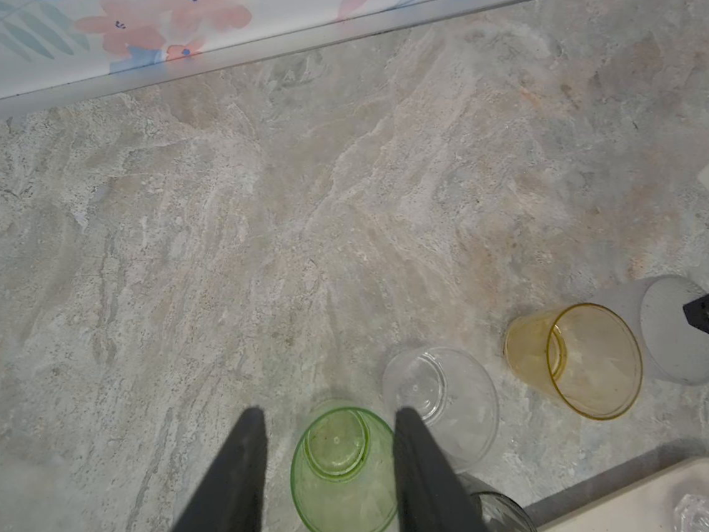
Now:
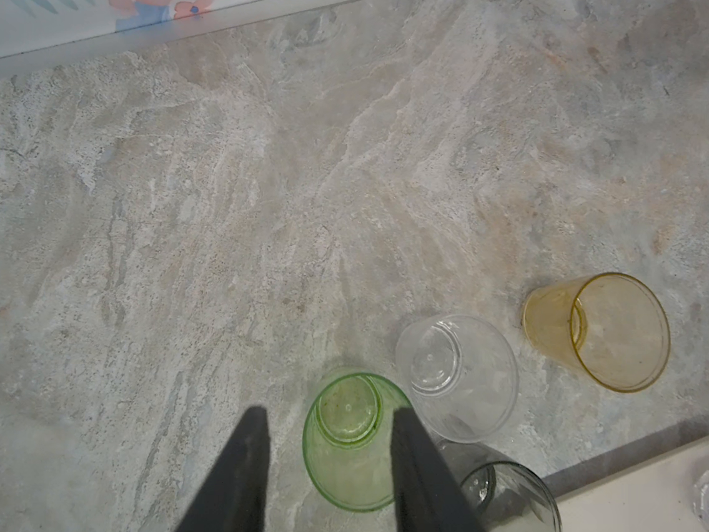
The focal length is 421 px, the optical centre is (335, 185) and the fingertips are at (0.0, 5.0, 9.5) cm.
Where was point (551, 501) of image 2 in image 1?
[533, 530]
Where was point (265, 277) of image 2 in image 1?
[254, 312]
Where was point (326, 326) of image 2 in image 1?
[314, 358]
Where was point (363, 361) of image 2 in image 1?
[350, 393]
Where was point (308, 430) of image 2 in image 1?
[297, 464]
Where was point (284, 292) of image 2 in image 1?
[273, 326]
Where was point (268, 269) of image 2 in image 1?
[258, 303]
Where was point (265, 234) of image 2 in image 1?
[254, 268]
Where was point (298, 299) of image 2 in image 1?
[286, 333]
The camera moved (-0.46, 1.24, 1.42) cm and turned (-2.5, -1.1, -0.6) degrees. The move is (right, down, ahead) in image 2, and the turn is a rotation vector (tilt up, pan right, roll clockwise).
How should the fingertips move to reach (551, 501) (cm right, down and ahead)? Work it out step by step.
In image 1: (533, 530)
Lens distortion: small
Without the rotation = (533, 530) rotated by (2.5, 1.1, 0.6) degrees = (533, 505)
Parallax in x = 533 - 551 = -18 px
Pixels from centre = 533 - 335 = 198 px
Depth = (focal length × move right - pixels from centre × move ahead) / parallax = (421 × (-0.46) - 198 × 1.42) / (-18) = (-193.66 - 281.16) / (-18) = -474.82 / (-18) = 26.4 cm
Right of the camera ≈ 13.6 cm
Down from the camera ≈ 18.6 cm
Offset = (right, down, depth) - fingertips = (13.6, 18.6, 26.4) - (0.0, 5.0, 9.5) = (13.6, 13.6, 16.9) cm
If I closed now, would that point be between the fingertips? no
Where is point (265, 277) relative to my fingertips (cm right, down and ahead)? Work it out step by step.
In image 1: (254, 312)
Lens distortion: small, but non-square pixels can throw off triangulation
Depth ≈ 34.5 cm
Right of the camera ≈ -5.7 cm
Down from the camera ≈ 7.1 cm
Offset = (right, down, depth) - fingertips = (-5.7, 7.1, 34.5) - (0.0, 5.0, 9.5) = (-5.7, 2.1, 25.0) cm
If I closed now, would that point be between the fingertips? no
